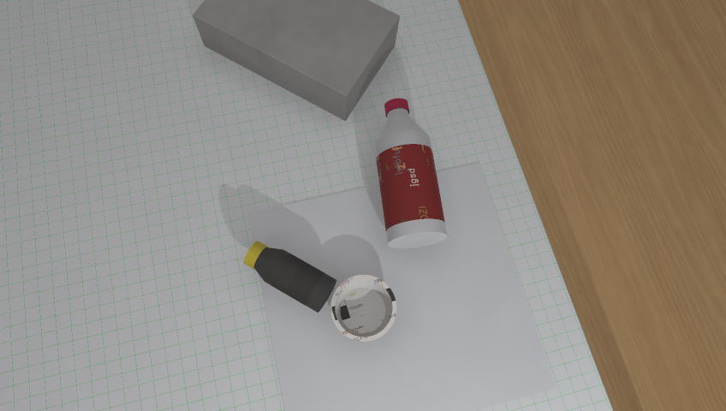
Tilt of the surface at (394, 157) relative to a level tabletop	31 deg
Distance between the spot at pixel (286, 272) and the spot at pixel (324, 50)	276 mm
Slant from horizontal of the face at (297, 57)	0 deg
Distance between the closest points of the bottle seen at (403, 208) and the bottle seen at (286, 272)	71 mm
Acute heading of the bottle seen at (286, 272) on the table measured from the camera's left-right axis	29 deg
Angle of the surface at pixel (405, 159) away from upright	81 deg
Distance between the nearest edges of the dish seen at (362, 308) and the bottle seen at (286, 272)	5 mm
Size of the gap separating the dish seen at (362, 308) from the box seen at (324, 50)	209 mm
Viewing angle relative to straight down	19 deg
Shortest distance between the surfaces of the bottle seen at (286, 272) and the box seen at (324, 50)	193 mm
